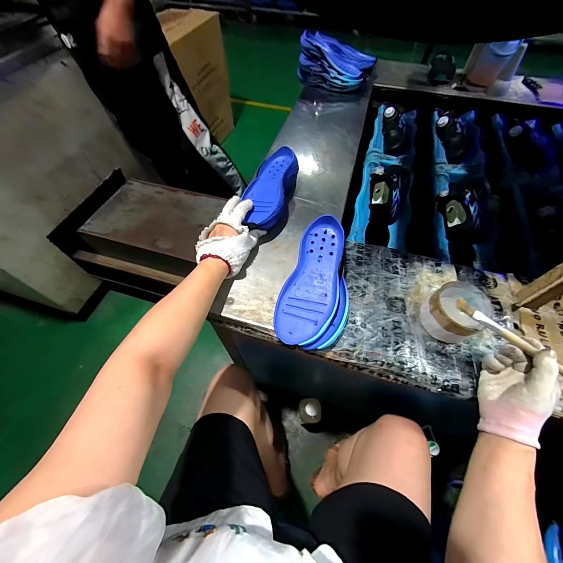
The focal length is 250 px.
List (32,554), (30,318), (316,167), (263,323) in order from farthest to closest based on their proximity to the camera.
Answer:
(30,318) > (316,167) > (263,323) > (32,554)

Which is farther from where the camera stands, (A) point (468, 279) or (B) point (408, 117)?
(B) point (408, 117)

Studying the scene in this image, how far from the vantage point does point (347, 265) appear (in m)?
0.468

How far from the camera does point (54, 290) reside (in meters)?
0.933

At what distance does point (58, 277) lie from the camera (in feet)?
3.055

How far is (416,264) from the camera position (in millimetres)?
470

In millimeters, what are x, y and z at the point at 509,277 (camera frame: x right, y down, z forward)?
(395, -7, 441)

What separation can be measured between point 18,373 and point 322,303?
1.397 m

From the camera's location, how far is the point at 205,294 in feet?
1.237

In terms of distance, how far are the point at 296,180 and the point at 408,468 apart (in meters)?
0.597

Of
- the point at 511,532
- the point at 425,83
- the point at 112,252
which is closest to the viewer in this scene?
the point at 511,532

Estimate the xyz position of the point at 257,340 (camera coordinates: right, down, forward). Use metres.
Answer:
(-0.075, 0.181, 0.784)

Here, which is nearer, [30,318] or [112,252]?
[112,252]

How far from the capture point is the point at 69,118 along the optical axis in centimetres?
77.5

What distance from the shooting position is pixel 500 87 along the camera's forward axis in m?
0.713

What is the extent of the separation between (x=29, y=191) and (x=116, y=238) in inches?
9.97

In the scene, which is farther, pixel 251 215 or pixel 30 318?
pixel 30 318

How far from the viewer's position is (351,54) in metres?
0.768

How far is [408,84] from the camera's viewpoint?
2.622 ft

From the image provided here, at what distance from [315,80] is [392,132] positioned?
293 mm

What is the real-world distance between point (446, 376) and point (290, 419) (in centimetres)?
63.2

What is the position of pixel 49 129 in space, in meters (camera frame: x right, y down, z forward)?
(-0.673, -0.442, 0.739)

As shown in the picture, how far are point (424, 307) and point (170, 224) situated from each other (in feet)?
2.559
